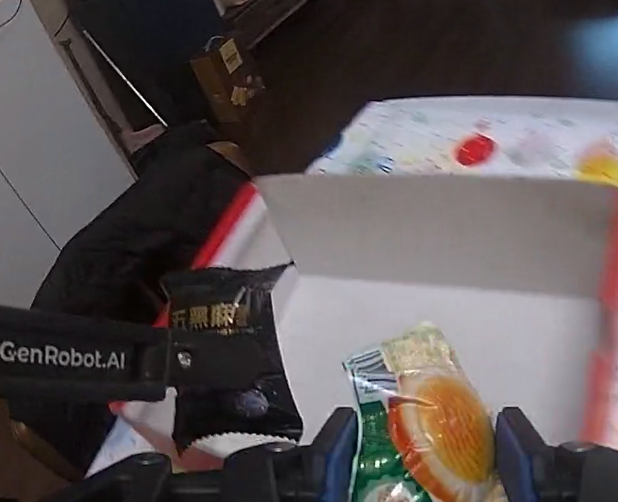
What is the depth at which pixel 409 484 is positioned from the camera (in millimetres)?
124

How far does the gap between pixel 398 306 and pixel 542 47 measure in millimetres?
1952

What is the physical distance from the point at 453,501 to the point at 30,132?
1977 mm

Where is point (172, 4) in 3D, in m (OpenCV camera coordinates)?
(-0.562, -0.948, 2.163)

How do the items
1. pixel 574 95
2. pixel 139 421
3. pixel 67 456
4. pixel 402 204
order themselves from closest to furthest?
pixel 139 421 → pixel 402 204 → pixel 67 456 → pixel 574 95

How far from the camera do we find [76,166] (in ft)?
6.43

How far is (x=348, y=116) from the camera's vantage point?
83.03 inches

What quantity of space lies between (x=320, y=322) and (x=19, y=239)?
1.66 m

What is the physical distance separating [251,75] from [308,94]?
0.26m

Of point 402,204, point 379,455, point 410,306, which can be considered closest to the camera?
point 379,455

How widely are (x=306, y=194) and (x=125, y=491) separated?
373 millimetres

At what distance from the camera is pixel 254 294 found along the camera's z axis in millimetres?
217

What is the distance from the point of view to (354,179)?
0.42 meters

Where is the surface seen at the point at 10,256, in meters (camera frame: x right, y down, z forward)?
(-0.990, 0.005, 1.797)

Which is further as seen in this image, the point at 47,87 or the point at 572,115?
the point at 47,87

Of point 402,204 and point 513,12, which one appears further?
point 513,12

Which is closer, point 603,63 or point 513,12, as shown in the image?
point 603,63

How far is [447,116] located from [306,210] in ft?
0.81

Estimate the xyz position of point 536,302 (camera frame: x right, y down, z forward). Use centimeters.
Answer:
(16.2, 3.6, 40.8)

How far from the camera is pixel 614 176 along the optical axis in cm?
46.6

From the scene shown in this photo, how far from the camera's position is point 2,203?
5.742 feet

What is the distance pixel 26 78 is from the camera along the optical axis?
5.708 feet

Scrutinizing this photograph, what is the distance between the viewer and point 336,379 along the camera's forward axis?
1.412 ft
